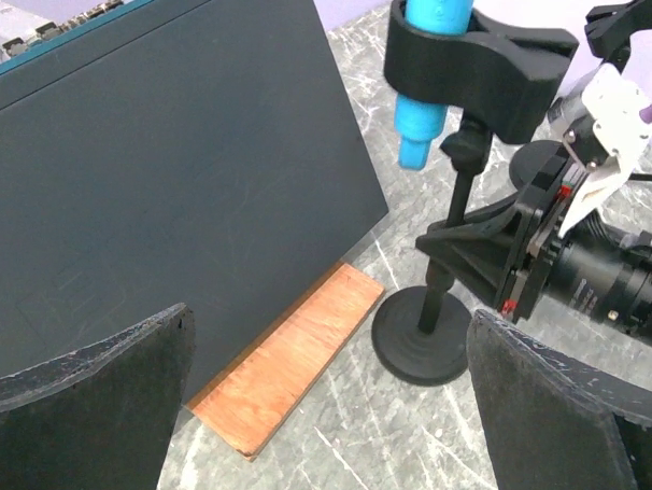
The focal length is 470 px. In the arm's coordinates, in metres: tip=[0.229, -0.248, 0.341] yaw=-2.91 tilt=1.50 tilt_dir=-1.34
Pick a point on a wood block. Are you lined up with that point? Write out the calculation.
Wood block: at (244, 404)
Going straight down, the gripper lands at: (334, 488)
Offset right in the image ≈ -0.087 m
Offset up in the image ≈ 0.070 m
Image right, in the arm's axes = (cos(yaw), sin(yaw)) = (cos(-2.91), sin(-2.91)) = (-0.973, -0.230)
Image up, in the arm's axes = (-sin(yaw), cos(yaw)) = (0.230, -0.973)
Move = offset right × image right + offset up × image up = -0.087 × (-0.973, -0.230) + 0.070 × (0.230, -0.973) = (0.101, -0.048) m
Goal = tip + move = (0.229, -0.248) + (0.101, -0.048) = (0.330, -0.296) m
Length of the move = √(0.101² + (-0.048)²) = 0.112 m
Lined up (within 0.02 m)? 0.112 ≥ 0.02, so no
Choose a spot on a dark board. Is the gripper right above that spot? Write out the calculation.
Dark board: at (137, 177)
Going straight down, the gripper lands at: (334, 488)
Offset right in the image ≈ -0.150 m
Offset up in the image ≈ 0.175 m
Image right, in the arm's axes = (cos(yaw), sin(yaw)) = (cos(-2.91), sin(-2.91)) = (-0.973, -0.230)
Image up, in the arm's axes = (-sin(yaw), cos(yaw)) = (0.230, -0.973)
Move = offset right × image right + offset up × image up = -0.150 × (-0.973, -0.230) + 0.175 × (0.230, -0.973) = (0.186, -0.136) m
Goal = tip + move = (0.229, -0.248) + (0.186, -0.136) = (0.415, -0.384) m
Length of the move = √(0.186² + (-0.136)²) = 0.230 m
Lined up (within 0.02 m)? 0.230 ≥ 0.02, so no
